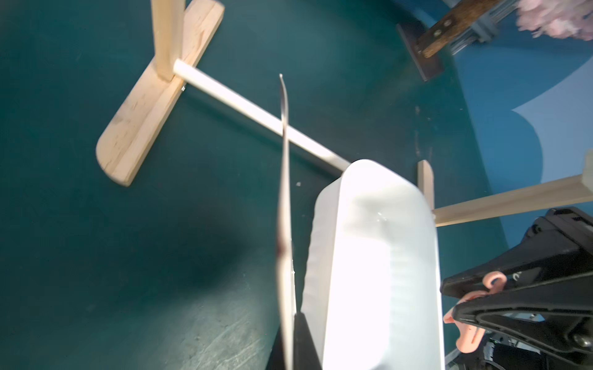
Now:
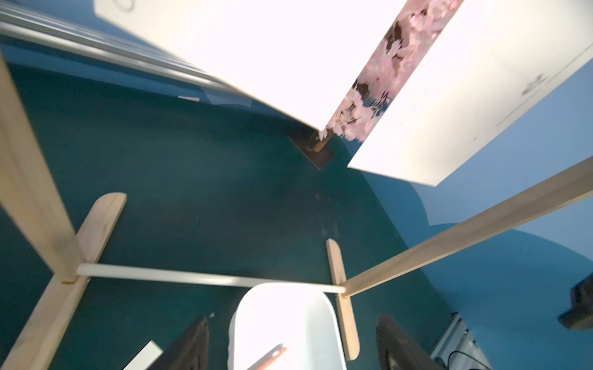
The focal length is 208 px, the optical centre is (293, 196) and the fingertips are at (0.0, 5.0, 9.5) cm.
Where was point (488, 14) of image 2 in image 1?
out of view
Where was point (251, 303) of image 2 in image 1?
[354, 175]
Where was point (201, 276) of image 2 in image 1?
[298, 134]
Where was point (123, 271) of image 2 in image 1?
[220, 89]
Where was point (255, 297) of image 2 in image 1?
[357, 170]
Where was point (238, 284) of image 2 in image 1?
[332, 161]
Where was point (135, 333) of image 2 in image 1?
[225, 166]
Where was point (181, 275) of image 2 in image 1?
[279, 123]
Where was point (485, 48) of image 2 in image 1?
out of view
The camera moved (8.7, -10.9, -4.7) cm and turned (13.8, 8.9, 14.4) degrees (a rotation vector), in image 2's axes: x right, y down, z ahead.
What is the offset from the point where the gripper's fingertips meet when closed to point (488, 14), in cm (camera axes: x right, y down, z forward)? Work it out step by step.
Same point in image 1: out of view, so can't triangulate
Depth by eye ≈ 10.2 cm
Right of the camera ≈ 9.6 cm
Down from the camera ≈ -8.4 cm
Offset = (right, down, depth) - fingertips = (9.6, -8.4, 10.2) - (0.0, 5.0, 9.5) = (9.6, -13.4, 0.7) cm
Would the fingertips close on that exact spot? no
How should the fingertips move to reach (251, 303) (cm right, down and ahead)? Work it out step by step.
Same point in image 1: (354, 175)
Lens distortion: small, but non-square pixels can throw off triangulation
Depth by eye ≈ 28.1 cm
Right of the camera ≈ -5.7 cm
Down from the camera ≈ 13.5 cm
Offset = (right, down, depth) - fingertips = (-5.7, 13.5, 28.1) - (0.0, 5.0, 9.5) = (-5.7, 8.5, 18.6) cm
Would the fingertips close on that exact spot? no
